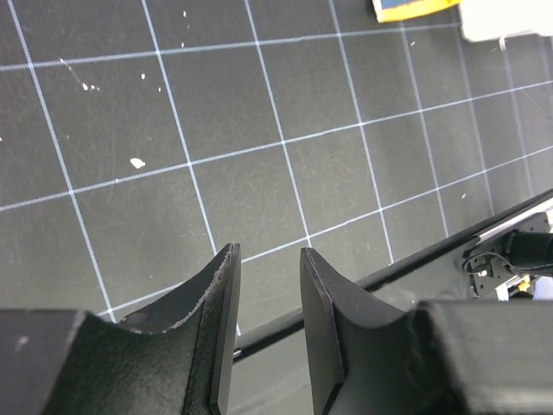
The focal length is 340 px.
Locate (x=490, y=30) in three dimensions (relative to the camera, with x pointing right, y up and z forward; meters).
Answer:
(0.297, 0.249, 0.468)

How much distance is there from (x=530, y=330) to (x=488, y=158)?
22.45 inches

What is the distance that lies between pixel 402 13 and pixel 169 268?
41.8 centimetres

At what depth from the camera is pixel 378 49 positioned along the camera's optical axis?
42.6 cm

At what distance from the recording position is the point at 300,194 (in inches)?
14.86

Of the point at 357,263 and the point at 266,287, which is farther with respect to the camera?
the point at 357,263

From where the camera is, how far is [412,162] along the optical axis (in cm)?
44.7

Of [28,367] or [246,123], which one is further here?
[246,123]

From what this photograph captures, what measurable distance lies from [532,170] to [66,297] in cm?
67.6

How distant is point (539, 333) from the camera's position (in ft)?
0.106

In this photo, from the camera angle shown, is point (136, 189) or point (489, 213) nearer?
point (136, 189)

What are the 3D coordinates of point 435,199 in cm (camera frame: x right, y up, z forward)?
(21.8, 1.4, 46.4)

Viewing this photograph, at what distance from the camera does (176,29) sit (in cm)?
32.4

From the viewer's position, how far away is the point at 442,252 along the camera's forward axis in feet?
1.549

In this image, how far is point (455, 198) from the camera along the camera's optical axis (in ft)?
1.577

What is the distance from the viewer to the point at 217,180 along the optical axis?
0.340 meters

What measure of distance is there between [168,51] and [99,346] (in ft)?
1.115
